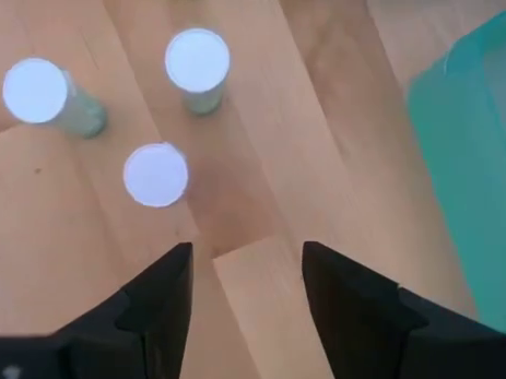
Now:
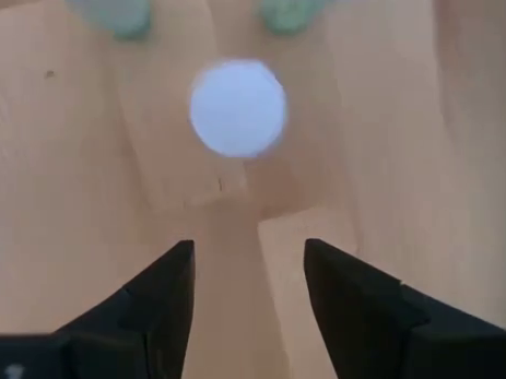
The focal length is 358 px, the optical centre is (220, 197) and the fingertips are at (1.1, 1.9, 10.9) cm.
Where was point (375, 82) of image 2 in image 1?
[280, 137]
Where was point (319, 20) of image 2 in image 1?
[227, 100]
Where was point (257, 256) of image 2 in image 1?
[217, 287]
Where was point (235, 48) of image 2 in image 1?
[171, 131]
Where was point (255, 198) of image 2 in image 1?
[206, 241]
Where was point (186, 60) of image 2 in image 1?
[136, 145]
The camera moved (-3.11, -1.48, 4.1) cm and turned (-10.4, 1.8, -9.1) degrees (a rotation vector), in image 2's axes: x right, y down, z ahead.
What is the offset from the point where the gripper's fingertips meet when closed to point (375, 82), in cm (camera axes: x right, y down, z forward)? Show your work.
Match in image 1: (280, 137)
Lens distortion: small
Without the rotation = (280, 137) rotated by (10.4, -1.8, 9.1) degrees = (285, 78)
Disparity in x = 285 − 375 = -90 px
Pixels from centre = 285 − 220 = 65 px
Depth = (focal length × move right − pixels from centre × move ahead) ÷ disparity = (358 × (-3.11) − 65 × 4.1) ÷ (-90) = (-1113.38 − 266.5) ÷ (-90) = -1379.88 ÷ (-90) = 15.3 cm
Right of the camera = (x − centre x) × depth ÷ focal length = (375 − 220) × 15.3 ÷ 358 = 6.6 cm
Down from the camera = (y − centre y) × depth ÷ focal length = (82 − 197) × 15.3 ÷ 358 = -4.9 cm
Offset = (right, down, depth) − fingertips = (6.6, -4.9, 15.3) − (1.1, 1.9, 10.9) = (5.5, -6.8, 4.4) cm
Would closing now pinch that exact spot? no
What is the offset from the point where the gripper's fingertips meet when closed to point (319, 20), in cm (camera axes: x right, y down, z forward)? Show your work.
Match in image 1: (227, 100)
Lens distortion: small
Without the rotation = (227, 100) rotated by (10.4, -1.8, 9.1) degrees = (238, 28)
Disparity in x = 238 − 319 = -81 px
Pixels from centre = 238 − 220 = 18 px
Depth = (focal length × move right − pixels from centre × move ahead) ÷ disparity = (358 × (-3.11) − 18 × 4.1) ÷ (-81) = (-1113.38 − 73.8) ÷ (-81) = -1187.18 ÷ (-81) = 14.7 cm
Right of the camera = (x − centre x) × depth ÷ focal length = (319 − 220) × 14.7 ÷ 358 = 4.1 cm
Down from the camera = (y − centre y) × depth ÷ focal length = (20 − 197) × 14.7 ÷ 358 = -7.3 cm
Offset = (right, down, depth) − fingertips = (4.1, -7.3, 14.7) − (1.1, 1.9, 10.9) = (3.0, -9.2, 3.8) cm
Would closing now pinch that exact spot? no
